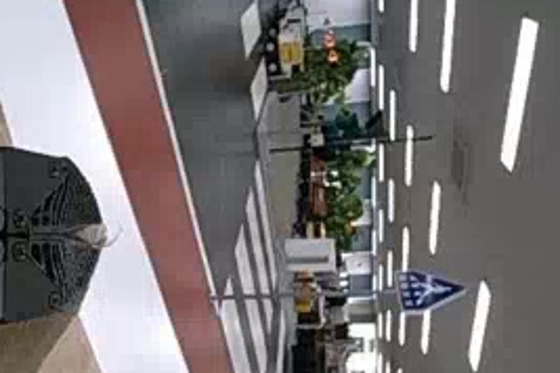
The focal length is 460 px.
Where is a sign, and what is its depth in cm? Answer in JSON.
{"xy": [428, 292], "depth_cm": 345.0}
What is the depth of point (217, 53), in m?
4.834
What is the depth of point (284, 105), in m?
9.855
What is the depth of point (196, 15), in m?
4.088
